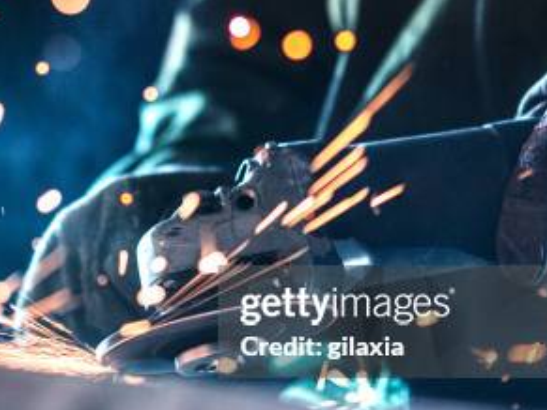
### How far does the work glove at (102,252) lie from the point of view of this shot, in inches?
Approx. 36in.

